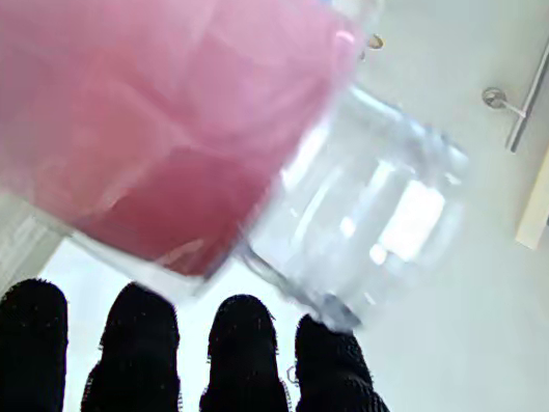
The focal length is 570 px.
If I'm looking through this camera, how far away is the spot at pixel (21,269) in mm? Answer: 457 millimetres.
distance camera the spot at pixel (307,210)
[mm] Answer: 105 millimetres.
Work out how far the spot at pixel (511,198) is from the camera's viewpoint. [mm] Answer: 682 millimetres.
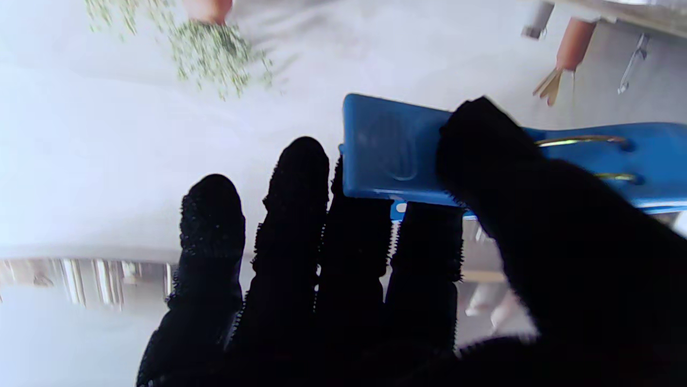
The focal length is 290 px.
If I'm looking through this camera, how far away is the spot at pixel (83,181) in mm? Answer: 585 millimetres.
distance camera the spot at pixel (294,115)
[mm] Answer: 607 millimetres.
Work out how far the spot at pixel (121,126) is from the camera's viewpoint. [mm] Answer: 562 millimetres.
